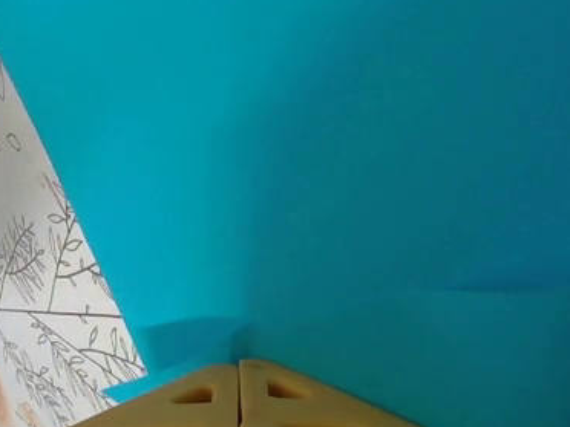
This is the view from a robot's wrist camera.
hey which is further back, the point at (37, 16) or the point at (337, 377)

The point at (37, 16) is deeper.

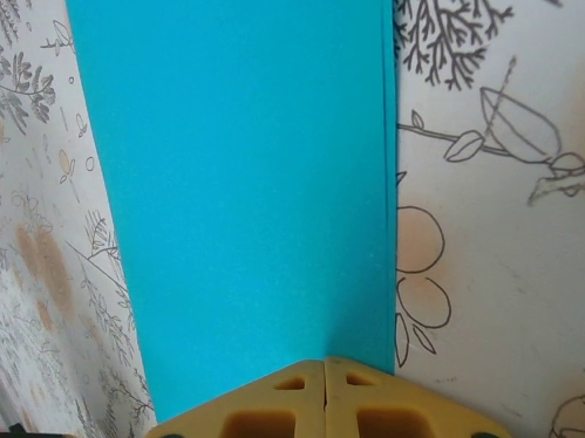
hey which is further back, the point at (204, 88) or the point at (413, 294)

The point at (204, 88) is deeper.

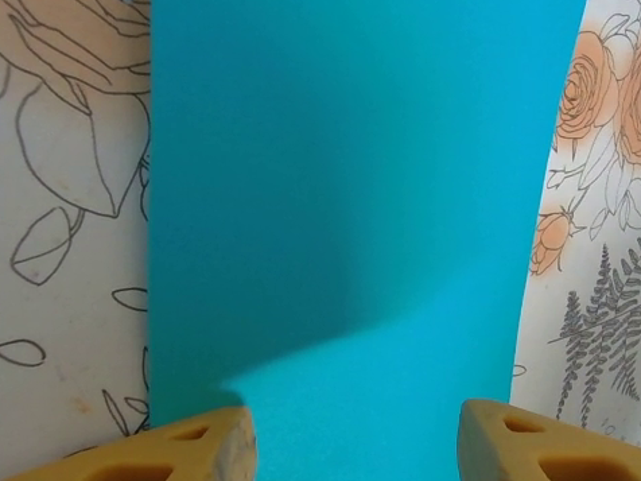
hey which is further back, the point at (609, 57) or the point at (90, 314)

The point at (609, 57) is deeper.

